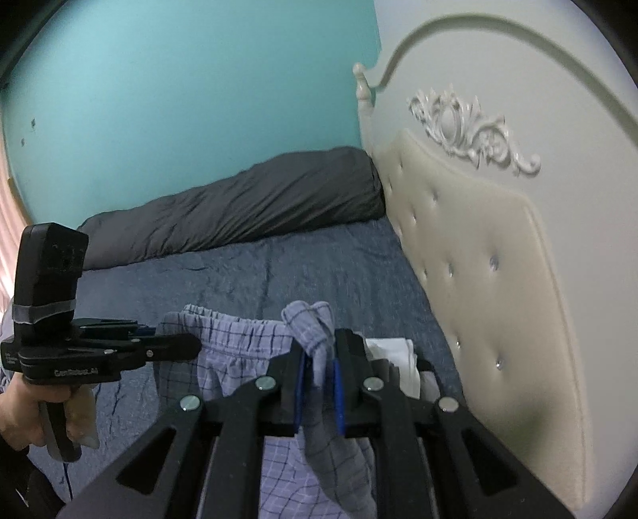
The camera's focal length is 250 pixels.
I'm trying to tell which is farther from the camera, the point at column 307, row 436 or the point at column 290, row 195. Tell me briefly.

That would be the point at column 290, row 195.

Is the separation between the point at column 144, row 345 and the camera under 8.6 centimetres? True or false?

False

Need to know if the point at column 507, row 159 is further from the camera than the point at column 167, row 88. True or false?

False

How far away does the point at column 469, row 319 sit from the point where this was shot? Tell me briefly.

32.5 centimetres.

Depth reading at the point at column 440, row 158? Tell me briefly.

Estimated at 36.0 centimetres.

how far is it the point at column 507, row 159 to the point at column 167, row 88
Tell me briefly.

Roughly 127.0 centimetres.

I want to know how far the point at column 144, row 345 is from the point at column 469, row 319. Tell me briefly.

About 40.4 centimetres apart.

